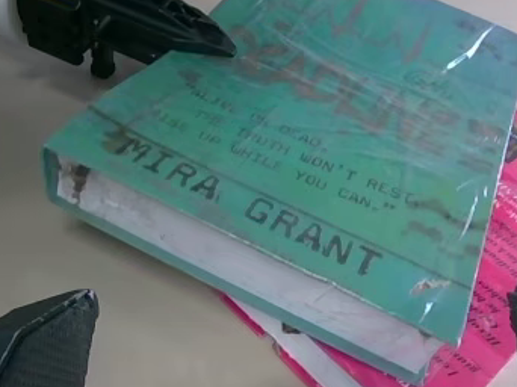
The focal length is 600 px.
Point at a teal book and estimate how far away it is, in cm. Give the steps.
Location: (313, 171)
Opposite edges: (153, 65), (488, 219)
Apparent size = sqrt((488 - 153)**2 + (219 - 65)**2) = 369 px
Actual size ~ 16.0 cm
Distance from the camera = focal length * actual size / apparent size = 600 * 16.0 / 369 = 26.0 cm
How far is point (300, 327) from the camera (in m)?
0.226
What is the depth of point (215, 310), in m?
0.249
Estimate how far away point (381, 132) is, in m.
0.269
